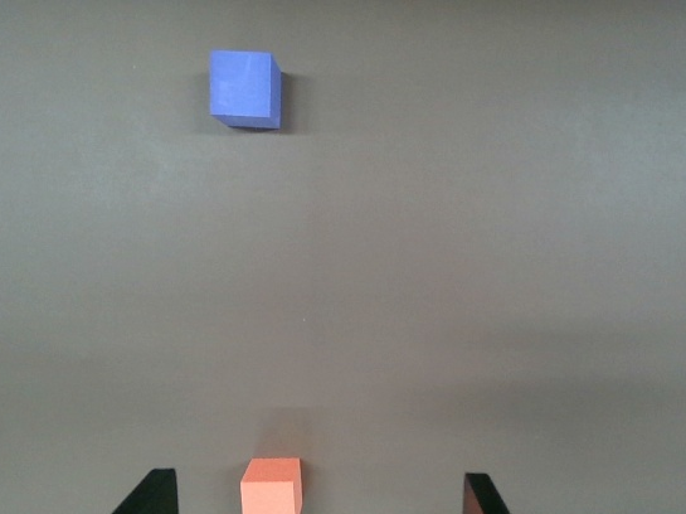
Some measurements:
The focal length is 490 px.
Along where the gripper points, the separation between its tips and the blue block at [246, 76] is 13.4 inches.
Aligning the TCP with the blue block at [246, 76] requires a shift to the left.
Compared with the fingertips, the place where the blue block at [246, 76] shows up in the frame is higher.
